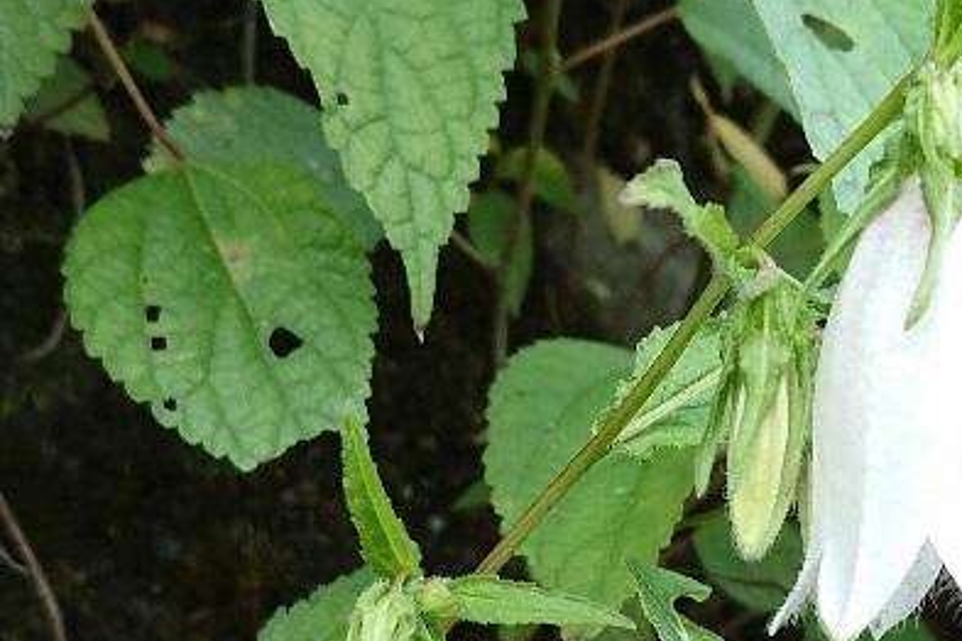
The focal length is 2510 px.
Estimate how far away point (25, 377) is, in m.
0.413
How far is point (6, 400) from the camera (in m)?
0.410
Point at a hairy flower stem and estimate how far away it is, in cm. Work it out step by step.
Position in the image: (686, 333)
Edge pixels: (481, 573), (902, 79)
Span in pixels = √((902 - 481)² + (573 - 79)²) = 649 px
True span ≈ 6.8 cm
Depth = focal length × true span / span in pixels = 2510 × 6.8 / 649 = 26.3 cm
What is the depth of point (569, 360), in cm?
37.1
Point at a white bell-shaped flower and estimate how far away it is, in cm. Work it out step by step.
Position in the image: (914, 431)
Edge pixels: (889, 627), (919, 187)
Span in pixels = √((919 - 889)² + (627 - 187)²) = 441 px
True span ≈ 4.4 cm
Depth = focal length × true span / span in pixels = 2510 × 4.4 / 441 = 25.0 cm
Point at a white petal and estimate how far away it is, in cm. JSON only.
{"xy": [875, 424], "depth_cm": 24.8}
